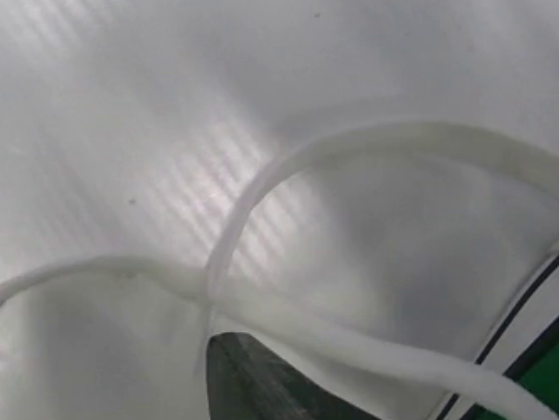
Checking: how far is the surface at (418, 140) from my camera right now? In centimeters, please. 20.1
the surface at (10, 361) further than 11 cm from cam yes
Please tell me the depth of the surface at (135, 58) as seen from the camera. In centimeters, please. 18.7
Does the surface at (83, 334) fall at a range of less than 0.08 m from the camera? no
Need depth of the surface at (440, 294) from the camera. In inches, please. 7.9
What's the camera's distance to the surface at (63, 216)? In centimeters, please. 18.1
